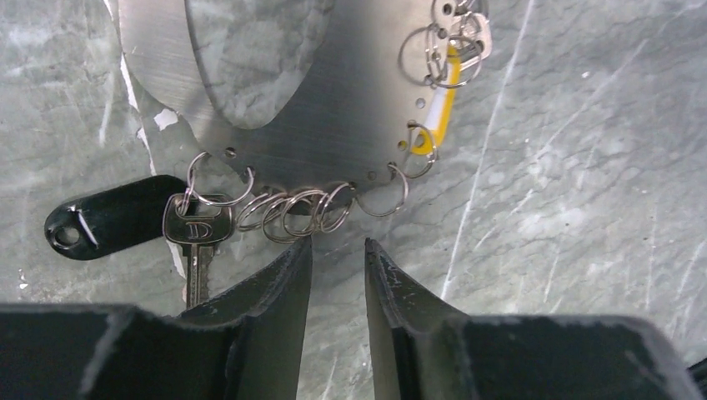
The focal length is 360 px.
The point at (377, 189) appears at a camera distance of 16.3 cm.
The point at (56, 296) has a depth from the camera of 12.9 cm.
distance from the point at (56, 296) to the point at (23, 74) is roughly 7.6 cm
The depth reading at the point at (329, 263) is 16.3 cm.
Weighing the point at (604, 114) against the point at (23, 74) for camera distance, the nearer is the point at (23, 74).
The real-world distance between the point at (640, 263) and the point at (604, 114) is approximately 11.7 cm.
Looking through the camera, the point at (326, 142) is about 14.7 cm away.
